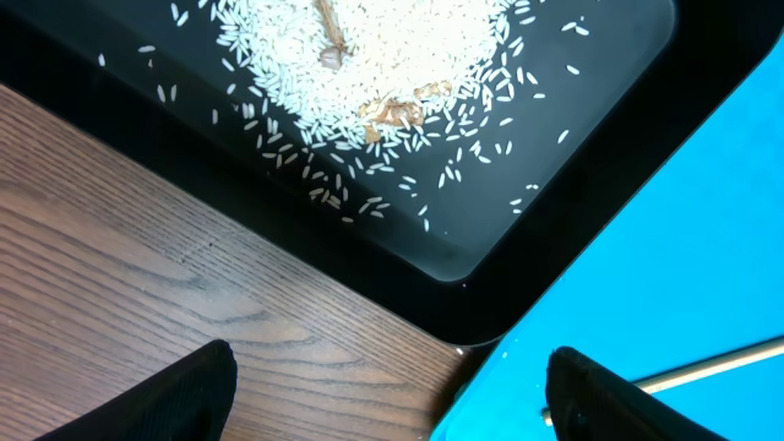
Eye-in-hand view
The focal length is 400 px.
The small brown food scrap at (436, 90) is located 123 mm from the end effector's fingertips.
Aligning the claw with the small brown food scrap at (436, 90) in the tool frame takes 19 mm right and 47 mm up.
